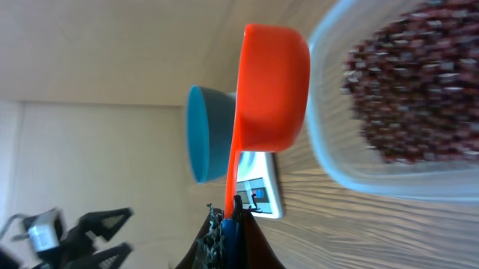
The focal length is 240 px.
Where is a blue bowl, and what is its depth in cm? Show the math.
Position in the image: (210, 107)
Opposite edges: (202, 182), (213, 90)
Size in the image = sqrt((213 - 202)^2 + (182 - 90)^2) = 93 px
True size ≈ 14.4 cm
Distance from the camera = focal length * true size / size in the image = 240 * 14.4 / 93 = 37.2 cm
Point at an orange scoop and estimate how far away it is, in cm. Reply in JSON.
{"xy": [273, 73], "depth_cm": 10.2}
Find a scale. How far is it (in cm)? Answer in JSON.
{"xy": [257, 182], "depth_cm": 38.6}
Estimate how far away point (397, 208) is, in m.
0.20
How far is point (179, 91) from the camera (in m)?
1.00
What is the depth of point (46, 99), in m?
0.94
